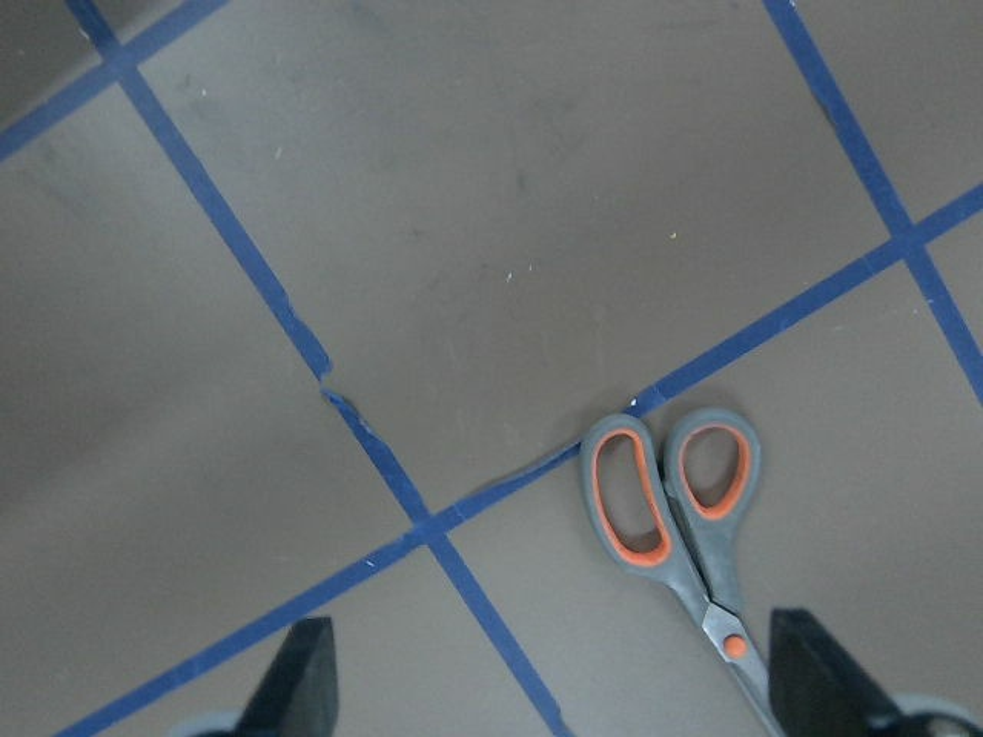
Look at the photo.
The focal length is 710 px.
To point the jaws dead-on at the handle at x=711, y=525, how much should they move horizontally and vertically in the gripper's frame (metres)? right by 0.082; down by 0.026
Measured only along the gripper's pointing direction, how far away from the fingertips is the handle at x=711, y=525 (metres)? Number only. 0.151
